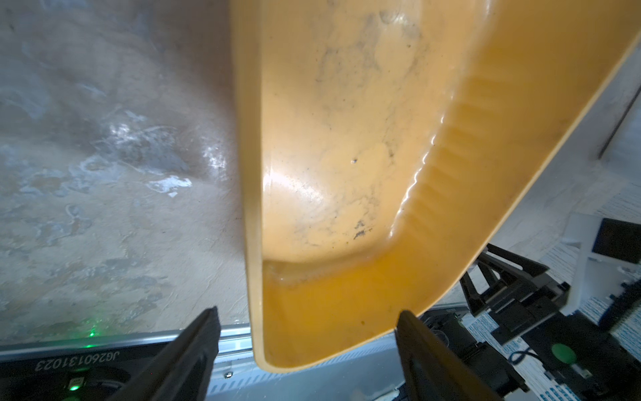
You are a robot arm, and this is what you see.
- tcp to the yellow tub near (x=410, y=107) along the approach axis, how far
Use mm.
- 92 millimetres.
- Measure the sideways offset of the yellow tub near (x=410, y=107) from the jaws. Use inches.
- 2.5 inches right.
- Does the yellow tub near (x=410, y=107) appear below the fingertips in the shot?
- No.
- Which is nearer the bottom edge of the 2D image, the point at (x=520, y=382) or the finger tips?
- The point at (x=520, y=382).
